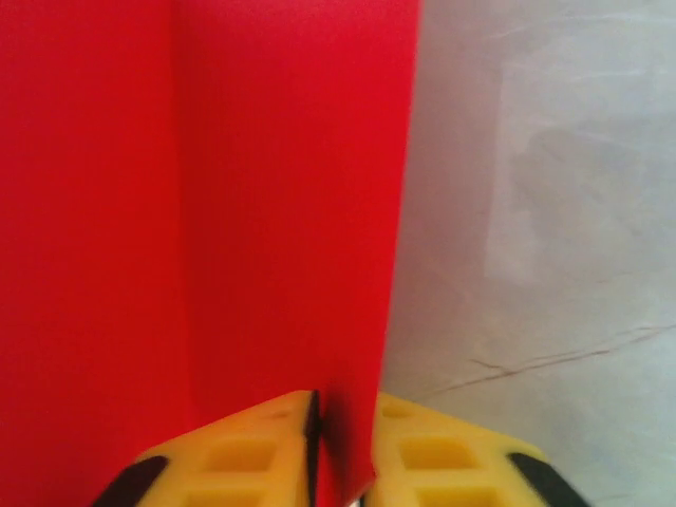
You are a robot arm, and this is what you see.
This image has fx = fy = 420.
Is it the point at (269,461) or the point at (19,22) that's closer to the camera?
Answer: point at (269,461)
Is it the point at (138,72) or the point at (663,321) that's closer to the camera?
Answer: point at (663,321)
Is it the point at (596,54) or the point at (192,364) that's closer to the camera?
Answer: point at (596,54)
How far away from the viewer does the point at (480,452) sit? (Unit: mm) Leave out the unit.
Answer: 64
